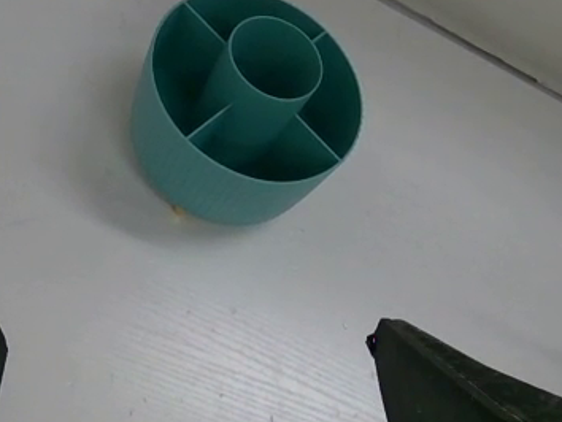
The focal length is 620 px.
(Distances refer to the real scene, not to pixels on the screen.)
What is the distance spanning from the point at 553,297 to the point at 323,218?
22.7 cm

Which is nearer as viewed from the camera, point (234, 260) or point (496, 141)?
point (234, 260)

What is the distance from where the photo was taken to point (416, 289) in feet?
1.680

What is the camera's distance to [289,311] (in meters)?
0.457

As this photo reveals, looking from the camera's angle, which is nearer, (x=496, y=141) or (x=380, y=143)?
(x=380, y=143)

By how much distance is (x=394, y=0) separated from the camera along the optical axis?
651 millimetres

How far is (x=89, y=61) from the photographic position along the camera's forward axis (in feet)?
1.557

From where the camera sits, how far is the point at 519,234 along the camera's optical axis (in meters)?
0.583

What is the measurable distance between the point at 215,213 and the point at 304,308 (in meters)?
0.102

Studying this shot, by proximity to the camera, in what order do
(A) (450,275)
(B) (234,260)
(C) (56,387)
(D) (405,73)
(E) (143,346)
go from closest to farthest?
(C) (56,387)
(E) (143,346)
(B) (234,260)
(A) (450,275)
(D) (405,73)

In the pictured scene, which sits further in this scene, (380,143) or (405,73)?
(405,73)

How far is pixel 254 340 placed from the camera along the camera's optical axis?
0.437 metres

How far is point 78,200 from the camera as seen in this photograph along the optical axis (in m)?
0.425

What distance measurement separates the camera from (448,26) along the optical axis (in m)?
0.672

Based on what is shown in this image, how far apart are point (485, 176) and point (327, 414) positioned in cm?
28.0

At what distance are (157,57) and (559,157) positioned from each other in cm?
42.0

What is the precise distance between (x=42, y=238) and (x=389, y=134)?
31.5cm

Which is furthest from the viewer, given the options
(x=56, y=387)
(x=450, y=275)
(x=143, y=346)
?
(x=450, y=275)

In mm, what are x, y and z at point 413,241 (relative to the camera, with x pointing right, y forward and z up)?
(109, 530, -27)

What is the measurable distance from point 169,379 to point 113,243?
10.2 centimetres

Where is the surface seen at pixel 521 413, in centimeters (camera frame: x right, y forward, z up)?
(3.3, 8.8, -2.8)

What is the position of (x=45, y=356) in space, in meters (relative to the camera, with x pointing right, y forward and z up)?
(-0.149, 0.374, -0.092)

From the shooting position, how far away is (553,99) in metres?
0.678
